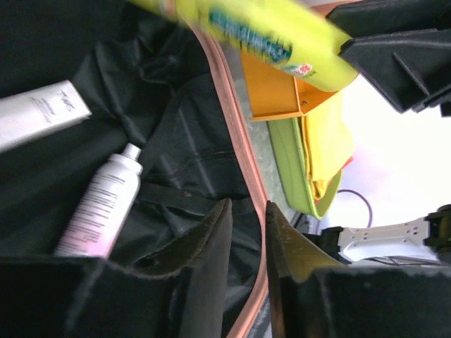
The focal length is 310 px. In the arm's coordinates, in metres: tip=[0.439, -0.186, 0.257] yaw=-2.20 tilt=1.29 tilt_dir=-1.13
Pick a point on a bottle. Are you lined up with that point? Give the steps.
Bottle: pixel (102, 210)
Where the gripper would land, going straight down: (32, 203)
Error right in the picture ≈ 0.051 m
Error up in the picture ≈ -0.007 m
Picture right, in the arm's axes = (cos(yaw), sin(yaw)) = (cos(-2.20), sin(-2.20)) = (-0.589, -0.808)
Picture up, in the arm's axes = (-sin(yaw), cos(yaw)) = (0.808, -0.589)
Move = error right × picture right + error up × picture up = 0.051 × (-0.589, -0.808) + (-0.007) × (0.808, -0.589) = (-0.036, -0.037) m
Goal = tip + move = (0.439, -0.186) + (-0.036, -0.037) = (0.403, -0.223) m
Distance to move = √((-0.036)² + (-0.037)²) = 0.052 m
Lined up (within 0.02 m)? 0.052 ≥ 0.02, so no
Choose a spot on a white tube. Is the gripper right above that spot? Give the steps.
White tube: pixel (11, 120)
Where the gripper would land, going straight down: (32, 203)
Error right in the picture ≈ -0.027 m
Error up in the picture ≈ 0.066 m
Picture right, in the arm's axes = (cos(yaw), sin(yaw)) = (cos(-2.20), sin(-2.20)) = (-0.589, -0.808)
Picture up, in the arm's axes = (-sin(yaw), cos(yaw)) = (0.808, -0.589)
Move = error right × picture right + error up × picture up = -0.027 × (-0.589, -0.808) + 0.066 × (0.808, -0.589) = (0.069, -0.017) m
Goal = tip + move = (0.439, -0.186) + (0.069, -0.017) = (0.508, -0.203) m
Distance to move = √(0.069² + (-0.017)²) = 0.071 m
Lined up (within 0.02 m)? 0.071 ≥ 0.02, so no
